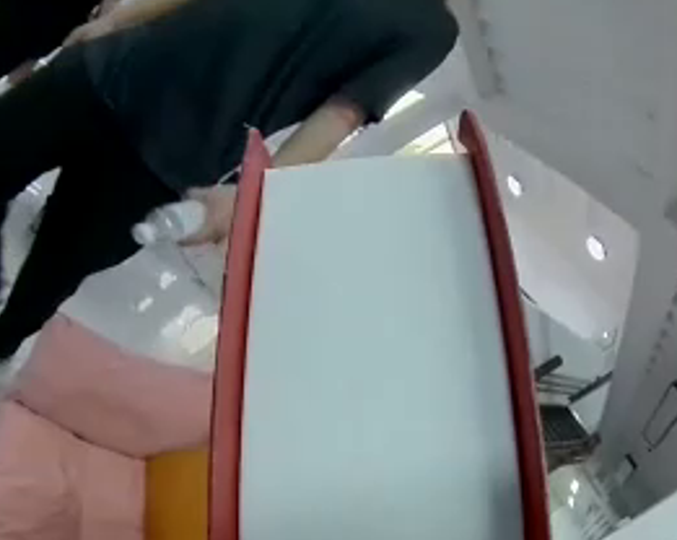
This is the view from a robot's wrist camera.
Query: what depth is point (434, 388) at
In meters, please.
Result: Roughly 0.081 m.
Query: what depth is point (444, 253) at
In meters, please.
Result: Roughly 0.098 m.
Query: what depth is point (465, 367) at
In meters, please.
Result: Roughly 0.082 m.
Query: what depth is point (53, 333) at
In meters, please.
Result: Roughly 0.593 m.
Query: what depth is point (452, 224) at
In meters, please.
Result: Roughly 0.102 m.
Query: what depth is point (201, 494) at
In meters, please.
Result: Roughly 0.613 m.
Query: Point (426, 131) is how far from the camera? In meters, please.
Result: I'd say 3.953 m.
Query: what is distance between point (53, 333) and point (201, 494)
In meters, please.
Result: approx 0.379 m
